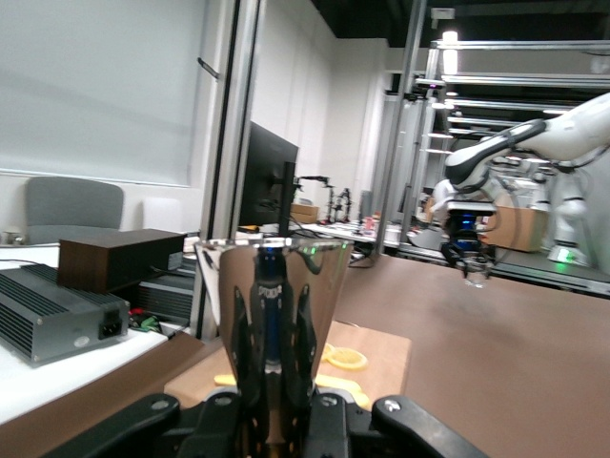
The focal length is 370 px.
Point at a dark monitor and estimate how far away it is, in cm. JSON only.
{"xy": [272, 155], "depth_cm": 126.5}
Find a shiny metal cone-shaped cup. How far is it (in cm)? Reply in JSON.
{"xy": [274, 288], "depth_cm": 9.5}
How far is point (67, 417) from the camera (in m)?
0.351
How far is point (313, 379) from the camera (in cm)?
10.8
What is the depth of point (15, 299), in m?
0.473
